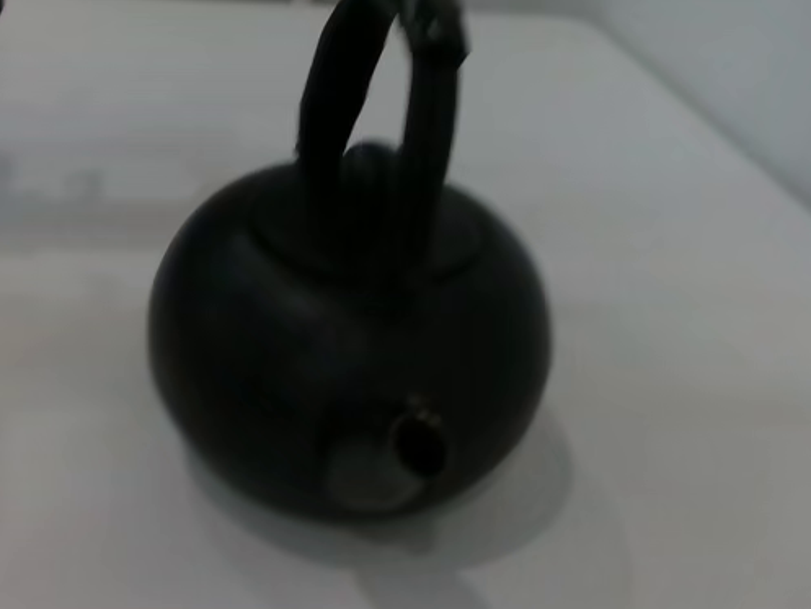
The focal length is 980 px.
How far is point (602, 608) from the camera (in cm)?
30.2
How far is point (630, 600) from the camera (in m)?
0.31
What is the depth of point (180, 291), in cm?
29.5
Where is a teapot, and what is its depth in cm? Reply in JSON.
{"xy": [345, 358], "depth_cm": 26.6}
